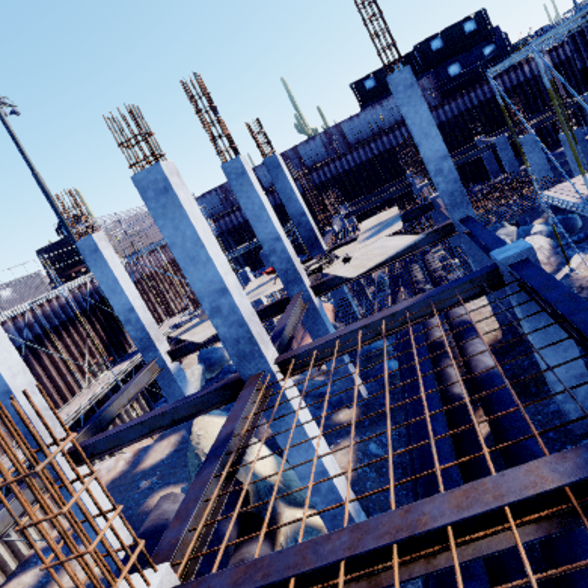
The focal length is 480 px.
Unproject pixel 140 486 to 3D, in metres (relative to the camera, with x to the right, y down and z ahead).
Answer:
(-4.73, 5.92, 16.04)

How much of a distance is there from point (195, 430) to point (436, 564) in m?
9.03

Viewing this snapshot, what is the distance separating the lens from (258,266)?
131ft

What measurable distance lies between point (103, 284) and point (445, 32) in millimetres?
34999

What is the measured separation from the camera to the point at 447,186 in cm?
1226

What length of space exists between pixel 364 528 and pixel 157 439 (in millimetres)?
17199

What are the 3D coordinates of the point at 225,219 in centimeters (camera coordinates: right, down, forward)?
(-546, -620, 3907)

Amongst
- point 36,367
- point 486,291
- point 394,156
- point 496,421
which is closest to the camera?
point 486,291

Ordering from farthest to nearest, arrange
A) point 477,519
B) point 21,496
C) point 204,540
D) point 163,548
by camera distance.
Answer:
point 204,540 → point 163,548 → point 21,496 → point 477,519

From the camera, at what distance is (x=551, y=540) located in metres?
6.25

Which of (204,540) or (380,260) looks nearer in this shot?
(204,540)

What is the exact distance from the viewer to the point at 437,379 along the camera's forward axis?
36.8 ft

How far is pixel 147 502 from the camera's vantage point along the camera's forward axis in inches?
583

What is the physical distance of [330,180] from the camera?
36741mm

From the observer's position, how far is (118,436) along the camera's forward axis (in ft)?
34.0

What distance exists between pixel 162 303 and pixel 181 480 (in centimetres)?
1421

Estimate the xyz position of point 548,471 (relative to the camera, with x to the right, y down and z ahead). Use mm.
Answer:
(1920, 1318, 3645)

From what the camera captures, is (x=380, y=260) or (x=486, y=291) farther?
(x=380, y=260)

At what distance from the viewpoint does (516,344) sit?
12844 mm

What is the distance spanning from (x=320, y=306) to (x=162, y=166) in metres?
7.13

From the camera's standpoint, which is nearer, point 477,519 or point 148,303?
point 477,519

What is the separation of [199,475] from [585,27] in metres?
12.1

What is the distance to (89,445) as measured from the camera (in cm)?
1055
